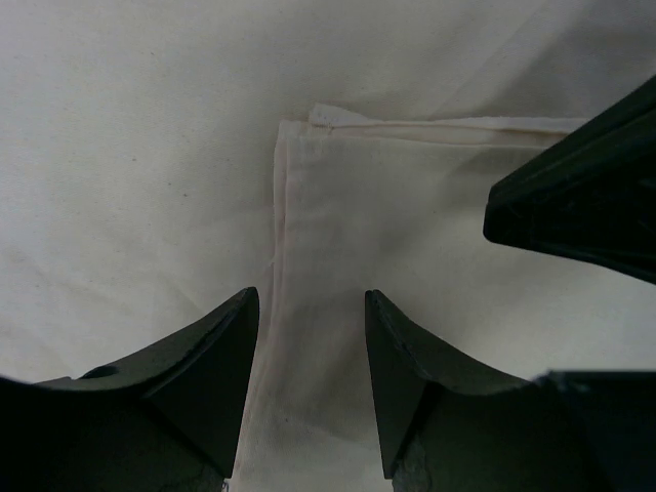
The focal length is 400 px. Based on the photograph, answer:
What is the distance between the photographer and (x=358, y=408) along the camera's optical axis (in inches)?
7.16

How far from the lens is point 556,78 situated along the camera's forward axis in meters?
0.16

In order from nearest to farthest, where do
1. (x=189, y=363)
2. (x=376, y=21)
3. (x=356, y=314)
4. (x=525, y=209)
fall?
(x=189, y=363) < (x=525, y=209) < (x=376, y=21) < (x=356, y=314)

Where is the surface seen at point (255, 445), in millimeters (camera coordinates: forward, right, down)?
(186, -33, 91)

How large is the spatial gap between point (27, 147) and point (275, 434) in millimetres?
156

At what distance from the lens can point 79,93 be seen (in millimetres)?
145

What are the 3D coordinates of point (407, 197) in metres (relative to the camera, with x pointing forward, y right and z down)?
(0.160, 0.032, -0.021)

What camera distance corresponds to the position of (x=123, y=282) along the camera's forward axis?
168 mm

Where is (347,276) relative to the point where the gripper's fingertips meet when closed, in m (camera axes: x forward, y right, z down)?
(0.018, 0.014, -0.007)

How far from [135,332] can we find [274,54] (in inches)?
5.06

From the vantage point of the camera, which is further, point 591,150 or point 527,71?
point 527,71

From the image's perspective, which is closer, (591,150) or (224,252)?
(591,150)

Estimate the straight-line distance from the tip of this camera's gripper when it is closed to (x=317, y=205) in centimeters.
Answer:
3.7

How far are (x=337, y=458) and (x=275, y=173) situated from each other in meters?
0.13

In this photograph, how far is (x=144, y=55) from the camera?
14.4 centimetres

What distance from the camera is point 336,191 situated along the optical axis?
15.9cm

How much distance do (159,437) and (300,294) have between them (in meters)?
0.11

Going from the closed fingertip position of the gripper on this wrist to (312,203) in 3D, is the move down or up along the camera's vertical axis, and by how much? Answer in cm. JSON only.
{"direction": "up", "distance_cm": 3.6}

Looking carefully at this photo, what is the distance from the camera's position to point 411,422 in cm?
7.0

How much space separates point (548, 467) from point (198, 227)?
151mm

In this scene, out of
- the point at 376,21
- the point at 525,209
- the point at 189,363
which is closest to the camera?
the point at 189,363

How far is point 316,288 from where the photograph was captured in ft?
0.55

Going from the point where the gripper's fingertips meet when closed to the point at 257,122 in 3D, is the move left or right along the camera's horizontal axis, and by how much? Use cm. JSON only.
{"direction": "left", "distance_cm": 2.1}

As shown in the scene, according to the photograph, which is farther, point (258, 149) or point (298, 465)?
point (298, 465)

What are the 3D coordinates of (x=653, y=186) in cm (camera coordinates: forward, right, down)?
(8.6, 7.1, -1.4)

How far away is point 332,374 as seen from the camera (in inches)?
7.01

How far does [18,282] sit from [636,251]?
0.21m
